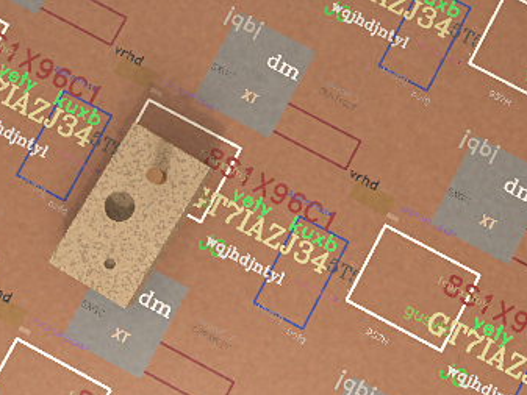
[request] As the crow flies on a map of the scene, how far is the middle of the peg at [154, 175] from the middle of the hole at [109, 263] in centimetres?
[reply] 5.4 centimeters.
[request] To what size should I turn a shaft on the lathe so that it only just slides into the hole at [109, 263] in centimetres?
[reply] 0.6 centimeters.
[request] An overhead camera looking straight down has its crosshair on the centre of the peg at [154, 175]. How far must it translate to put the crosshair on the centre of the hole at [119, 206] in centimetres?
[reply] 2.6 centimeters.
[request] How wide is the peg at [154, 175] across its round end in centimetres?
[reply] 0.9 centimeters.
